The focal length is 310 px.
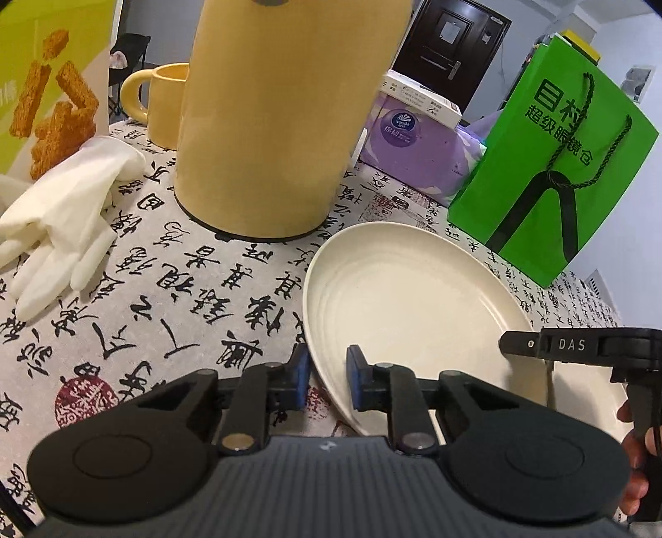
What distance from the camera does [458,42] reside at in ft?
10.458

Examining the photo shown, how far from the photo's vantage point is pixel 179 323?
16.1 centimetres

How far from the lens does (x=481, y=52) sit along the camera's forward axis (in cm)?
314.0

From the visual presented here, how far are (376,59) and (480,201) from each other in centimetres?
23.6

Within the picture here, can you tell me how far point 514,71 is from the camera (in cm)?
308.1

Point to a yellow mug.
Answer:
(165, 103)

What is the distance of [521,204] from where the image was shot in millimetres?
308

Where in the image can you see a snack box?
(45, 83)

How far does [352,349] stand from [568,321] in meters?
0.368

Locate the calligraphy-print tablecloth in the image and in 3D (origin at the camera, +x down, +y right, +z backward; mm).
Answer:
(186, 289), at (9, -88, -177)

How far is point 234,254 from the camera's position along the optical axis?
0.210m

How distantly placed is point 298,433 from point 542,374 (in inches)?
7.33

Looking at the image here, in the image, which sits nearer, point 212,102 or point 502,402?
point 502,402

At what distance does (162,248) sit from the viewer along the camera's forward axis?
0.628 feet

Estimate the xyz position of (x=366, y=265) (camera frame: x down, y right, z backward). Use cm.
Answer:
(-0.7, 2.8, -22.9)

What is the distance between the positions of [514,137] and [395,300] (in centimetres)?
23.7

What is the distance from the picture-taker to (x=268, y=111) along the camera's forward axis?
0.156 m

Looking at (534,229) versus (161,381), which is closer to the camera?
(161,381)

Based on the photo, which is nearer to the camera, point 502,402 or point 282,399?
point 502,402

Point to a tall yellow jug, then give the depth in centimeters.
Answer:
[286, 116], 16.1 centimeters

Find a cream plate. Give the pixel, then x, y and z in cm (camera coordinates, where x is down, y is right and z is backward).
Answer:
(413,298), at (1.8, 6.4, -22.6)

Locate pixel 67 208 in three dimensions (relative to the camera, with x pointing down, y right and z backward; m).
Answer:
(-0.042, -0.168, -0.141)
